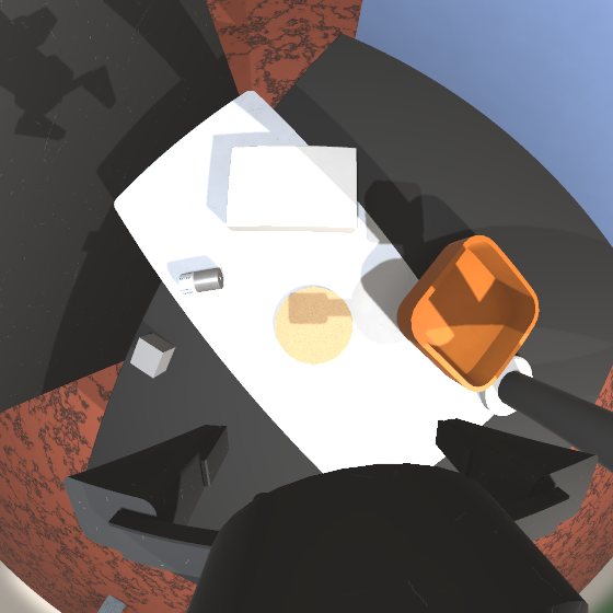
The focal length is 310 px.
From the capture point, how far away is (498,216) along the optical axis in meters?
0.366

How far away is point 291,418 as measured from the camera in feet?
1.248

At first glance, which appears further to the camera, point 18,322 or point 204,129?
point 18,322

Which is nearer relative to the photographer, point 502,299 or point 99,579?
point 502,299

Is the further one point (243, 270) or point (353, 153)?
point (243, 270)

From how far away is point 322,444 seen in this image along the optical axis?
0.383 meters

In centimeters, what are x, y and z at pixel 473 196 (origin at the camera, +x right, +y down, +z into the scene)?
(23.3, -15.3, 36.5)

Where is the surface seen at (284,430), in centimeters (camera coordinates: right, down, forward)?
(-3.0, 16.4, 38.1)

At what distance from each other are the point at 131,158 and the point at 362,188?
0.516 meters

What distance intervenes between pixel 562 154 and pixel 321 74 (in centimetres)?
46.4

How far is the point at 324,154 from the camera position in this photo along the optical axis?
0.327m

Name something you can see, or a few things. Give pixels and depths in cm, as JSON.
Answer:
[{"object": "box", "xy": [292, 188], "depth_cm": 33.0}, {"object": "coaster", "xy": [313, 325], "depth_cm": 36.9}, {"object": "bin", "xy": [470, 312], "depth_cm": 36.9}, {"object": "block", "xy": [152, 355], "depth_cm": 34.0}, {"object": "battery", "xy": [200, 280], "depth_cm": 34.4}]

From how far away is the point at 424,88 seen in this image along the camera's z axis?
355mm

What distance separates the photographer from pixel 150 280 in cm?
96.5

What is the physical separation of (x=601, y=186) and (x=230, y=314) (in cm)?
70.6

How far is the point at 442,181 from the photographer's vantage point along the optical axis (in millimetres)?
364

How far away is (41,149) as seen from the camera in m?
0.309

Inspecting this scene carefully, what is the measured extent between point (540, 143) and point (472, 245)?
1.100 feet
